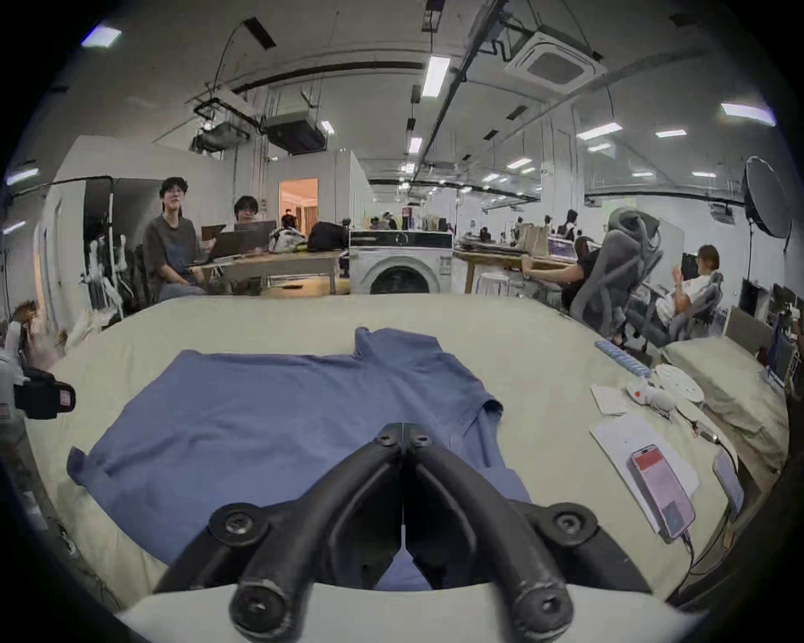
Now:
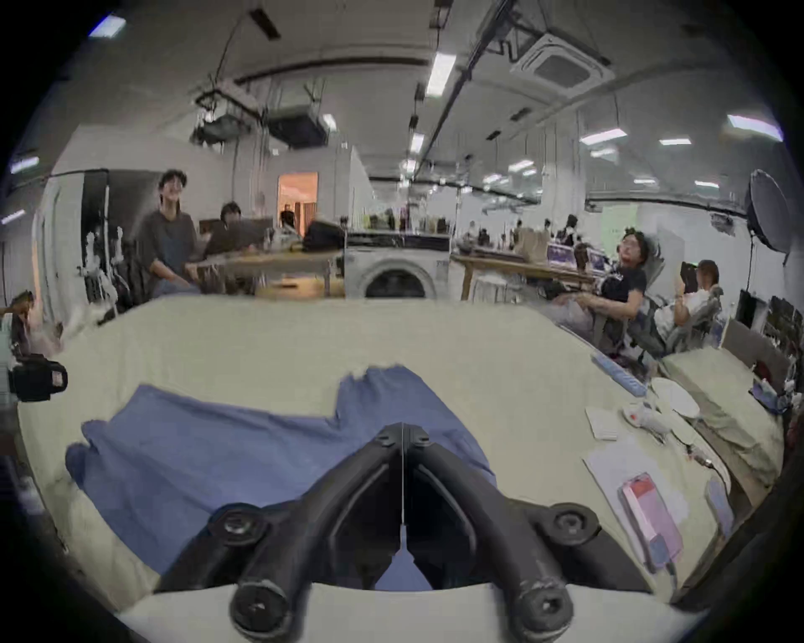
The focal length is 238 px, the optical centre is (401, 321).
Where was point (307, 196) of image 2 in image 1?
[308, 200]
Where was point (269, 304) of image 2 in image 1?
[274, 303]
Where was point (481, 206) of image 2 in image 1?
[481, 205]
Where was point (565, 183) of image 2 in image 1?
[563, 180]
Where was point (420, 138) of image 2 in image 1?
[418, 140]
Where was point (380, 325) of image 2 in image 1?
[386, 318]
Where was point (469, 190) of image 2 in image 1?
[468, 189]
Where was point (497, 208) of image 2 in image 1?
[497, 206]
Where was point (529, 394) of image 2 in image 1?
[535, 375]
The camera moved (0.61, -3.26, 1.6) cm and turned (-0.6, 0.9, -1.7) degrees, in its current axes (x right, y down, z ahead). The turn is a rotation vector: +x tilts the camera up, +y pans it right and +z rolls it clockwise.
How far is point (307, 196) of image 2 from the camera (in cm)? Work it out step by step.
Same point in image 1: (308, 200)
Lens distortion: too large to triangulate
Estimated depth ≈ 534.1 cm
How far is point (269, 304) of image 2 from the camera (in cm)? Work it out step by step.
Same point in image 1: (274, 303)
Lens distortion: too large to triangulate
Estimated depth ≈ 89.2 cm
